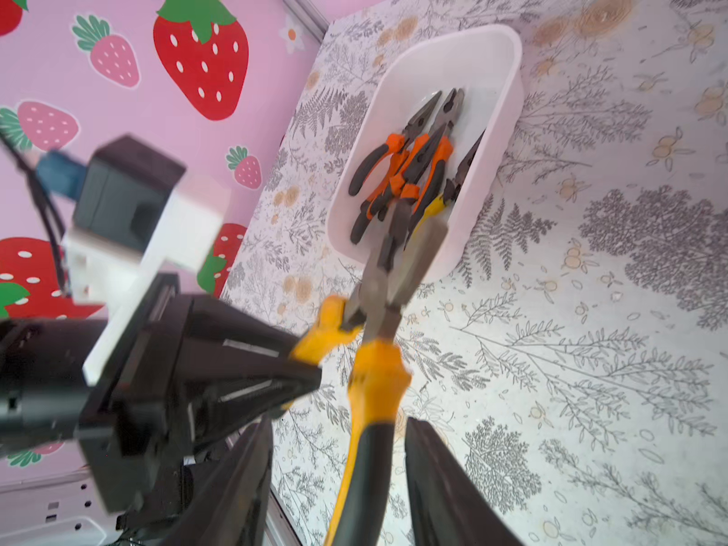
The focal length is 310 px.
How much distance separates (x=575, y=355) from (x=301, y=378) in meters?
0.219

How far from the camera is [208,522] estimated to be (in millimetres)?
58

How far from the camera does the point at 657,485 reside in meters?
0.218

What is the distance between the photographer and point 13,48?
1.242 ft

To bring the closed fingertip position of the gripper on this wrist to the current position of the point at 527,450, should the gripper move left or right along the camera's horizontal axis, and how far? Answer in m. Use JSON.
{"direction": "right", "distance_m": 0.137}

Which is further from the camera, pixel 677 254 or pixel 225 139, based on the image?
pixel 225 139

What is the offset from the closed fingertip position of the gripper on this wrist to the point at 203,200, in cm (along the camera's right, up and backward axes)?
(-5.0, 7.4, -1.1)

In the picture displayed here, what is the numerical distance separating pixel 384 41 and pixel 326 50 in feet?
0.563

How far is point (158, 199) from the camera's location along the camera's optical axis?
0.101 meters

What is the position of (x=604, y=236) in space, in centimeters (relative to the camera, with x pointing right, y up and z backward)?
(19.1, 2.8, -26.6)

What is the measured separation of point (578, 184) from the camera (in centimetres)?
28.6

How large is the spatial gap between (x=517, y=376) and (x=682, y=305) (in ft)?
0.379

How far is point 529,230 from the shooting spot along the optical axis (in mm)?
300

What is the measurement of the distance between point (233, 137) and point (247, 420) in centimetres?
61.2

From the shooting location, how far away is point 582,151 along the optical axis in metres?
0.290

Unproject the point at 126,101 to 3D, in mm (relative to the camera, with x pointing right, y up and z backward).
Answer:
(-410, 276, -481)

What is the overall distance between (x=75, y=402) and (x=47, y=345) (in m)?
0.028

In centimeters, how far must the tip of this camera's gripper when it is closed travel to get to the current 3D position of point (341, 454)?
30.6

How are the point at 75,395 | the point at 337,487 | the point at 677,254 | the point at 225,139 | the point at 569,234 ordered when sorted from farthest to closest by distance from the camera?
the point at 225,139
the point at 337,487
the point at 569,234
the point at 677,254
the point at 75,395

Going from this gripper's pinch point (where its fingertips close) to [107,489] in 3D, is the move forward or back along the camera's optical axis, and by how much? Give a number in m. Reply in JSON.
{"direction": "forward", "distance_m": 0.024}

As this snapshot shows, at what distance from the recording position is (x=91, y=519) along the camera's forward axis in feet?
0.968

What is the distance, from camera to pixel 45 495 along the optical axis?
0.287 metres

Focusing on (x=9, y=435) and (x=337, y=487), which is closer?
(x=9, y=435)

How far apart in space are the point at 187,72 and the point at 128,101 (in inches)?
4.58

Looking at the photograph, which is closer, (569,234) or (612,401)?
(612,401)

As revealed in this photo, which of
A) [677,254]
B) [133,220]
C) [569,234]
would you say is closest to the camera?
[133,220]

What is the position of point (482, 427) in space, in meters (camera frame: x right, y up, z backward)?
(0.102, -0.126, -0.284)
